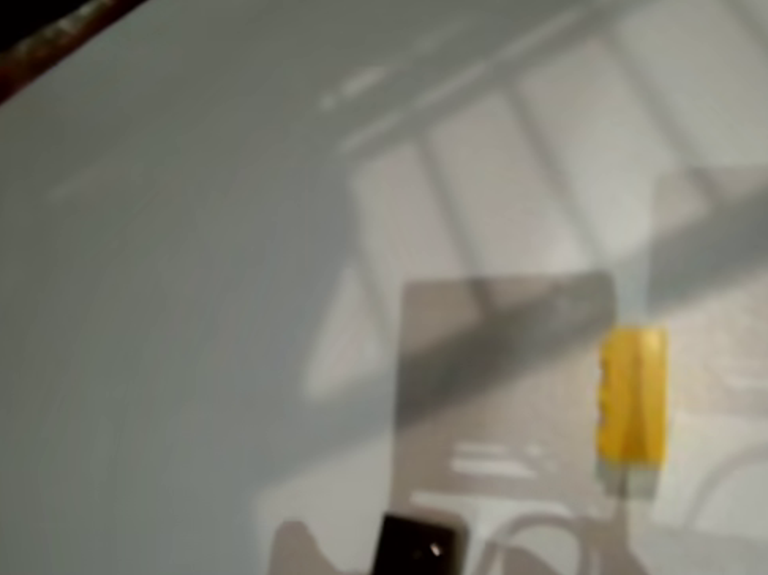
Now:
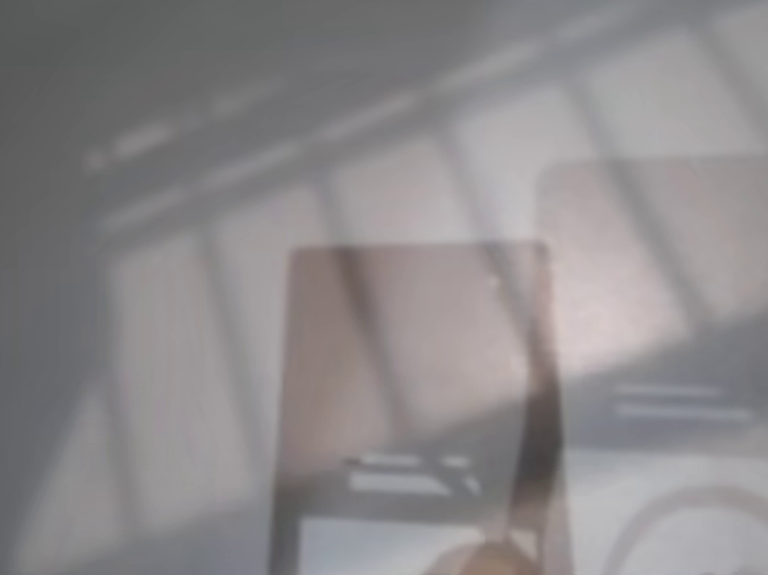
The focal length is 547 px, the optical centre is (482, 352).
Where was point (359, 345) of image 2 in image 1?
[537, 175]
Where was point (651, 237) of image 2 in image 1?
out of view
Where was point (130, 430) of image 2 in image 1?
[364, 262]
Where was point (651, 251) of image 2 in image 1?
out of view
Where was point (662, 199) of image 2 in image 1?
out of view
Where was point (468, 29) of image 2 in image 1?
out of view
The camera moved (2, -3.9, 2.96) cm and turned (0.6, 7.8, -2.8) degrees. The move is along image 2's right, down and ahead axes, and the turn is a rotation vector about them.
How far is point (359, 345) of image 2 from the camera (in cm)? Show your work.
Match in image 1: (537, 175)
Lens distortion: small
Without the rotation = (537, 175) rotated by (-0.6, -7.8, 2.8) degrees = (471, 183)
Parallax in y = 183 - 345 = -162 px
Pixels from centre = 183 - 352 = -169 px
Depth = (focal length · move down - pixels from centre · move ahead) / parallax = (547 · (-3.9) - (-169) · 2.96) / (-162) = (-2133.3 - (-500.24)) / (-162) = -1633.06 / (-162) = 10.1 cm
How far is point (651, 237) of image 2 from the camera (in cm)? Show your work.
Match in image 1: out of view, so can't triangulate
Depth by eye ≈ 9.5 cm
